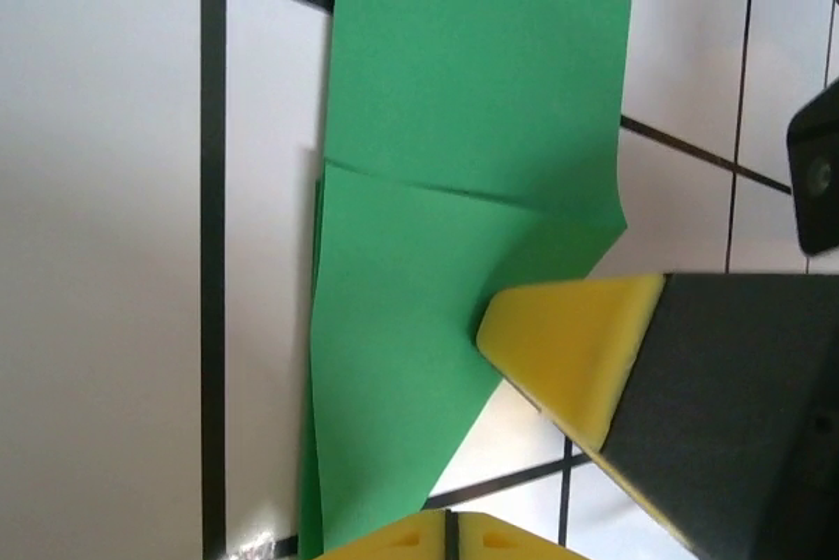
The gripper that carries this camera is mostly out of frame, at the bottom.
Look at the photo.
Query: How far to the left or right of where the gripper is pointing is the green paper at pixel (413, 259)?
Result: 0.3 inches left
